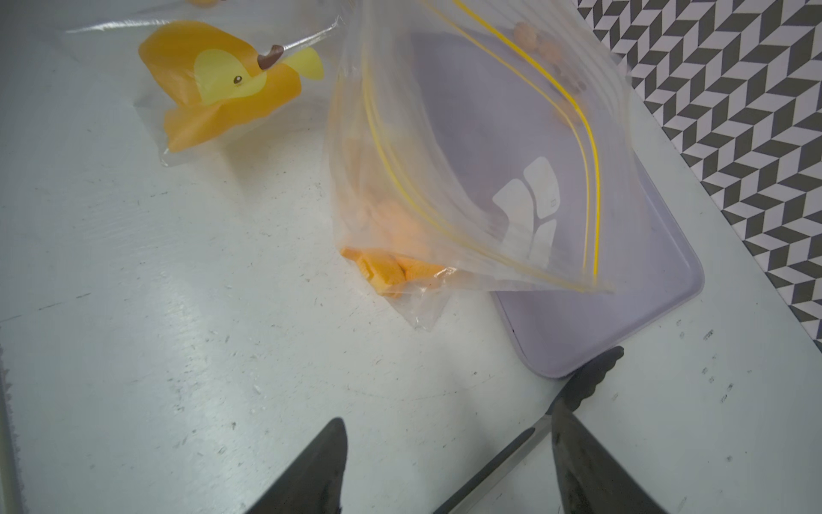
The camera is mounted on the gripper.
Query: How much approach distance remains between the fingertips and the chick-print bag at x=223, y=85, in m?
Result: 0.189 m
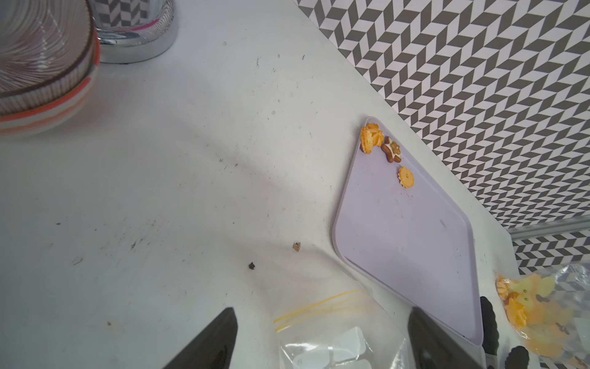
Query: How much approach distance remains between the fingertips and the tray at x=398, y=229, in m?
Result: 0.238 m
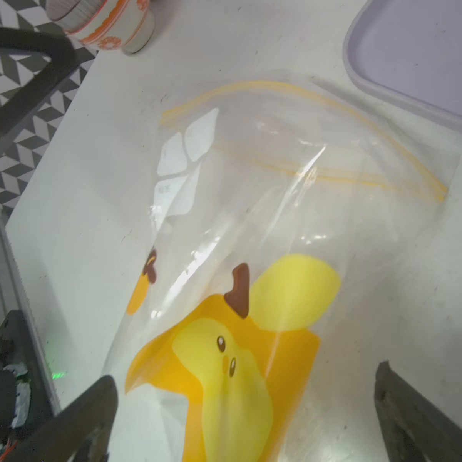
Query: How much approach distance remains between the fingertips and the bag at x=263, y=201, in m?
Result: 0.102 m
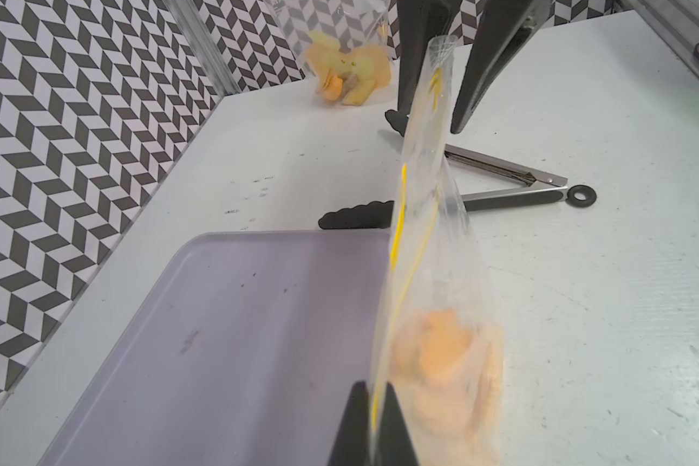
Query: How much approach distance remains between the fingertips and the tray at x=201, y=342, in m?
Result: 0.172 m
